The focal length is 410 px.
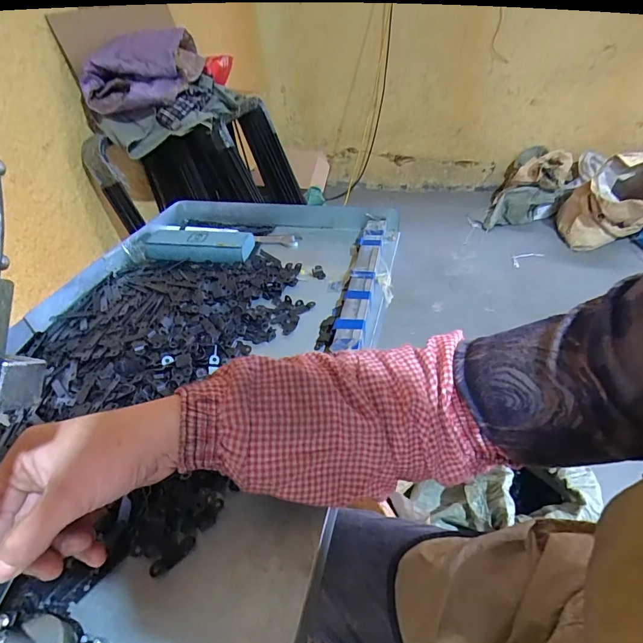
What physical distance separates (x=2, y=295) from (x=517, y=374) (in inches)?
11.44

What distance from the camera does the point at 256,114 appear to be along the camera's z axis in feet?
5.171

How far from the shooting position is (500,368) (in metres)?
0.287

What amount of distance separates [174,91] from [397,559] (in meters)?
1.349

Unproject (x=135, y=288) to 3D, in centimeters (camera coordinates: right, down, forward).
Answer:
(-25.4, -4.6, 55.7)

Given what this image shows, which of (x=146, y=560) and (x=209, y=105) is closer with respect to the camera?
(x=146, y=560)

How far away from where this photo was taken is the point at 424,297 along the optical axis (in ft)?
5.870

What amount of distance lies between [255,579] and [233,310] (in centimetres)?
30.1

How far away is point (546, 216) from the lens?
2.368 m

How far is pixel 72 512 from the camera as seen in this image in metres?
0.233

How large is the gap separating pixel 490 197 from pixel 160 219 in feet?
7.549

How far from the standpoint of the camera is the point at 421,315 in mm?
1711

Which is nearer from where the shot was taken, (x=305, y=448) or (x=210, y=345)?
(x=305, y=448)

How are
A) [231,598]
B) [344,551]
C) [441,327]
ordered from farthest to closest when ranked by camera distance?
1. [441,327]
2. [344,551]
3. [231,598]

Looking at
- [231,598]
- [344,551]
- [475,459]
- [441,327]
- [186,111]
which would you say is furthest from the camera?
[441,327]

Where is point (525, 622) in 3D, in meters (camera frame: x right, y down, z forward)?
(0.191, 0.282, 0.382)

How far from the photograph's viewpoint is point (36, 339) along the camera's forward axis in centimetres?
49.0

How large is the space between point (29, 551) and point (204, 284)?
37.2cm

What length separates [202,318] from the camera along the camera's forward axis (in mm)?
494

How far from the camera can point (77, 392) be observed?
411 millimetres

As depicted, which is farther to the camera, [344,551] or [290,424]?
[344,551]

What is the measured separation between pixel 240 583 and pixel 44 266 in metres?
1.323

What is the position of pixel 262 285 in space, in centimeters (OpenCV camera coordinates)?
(-8.0, -4.8, 54.7)
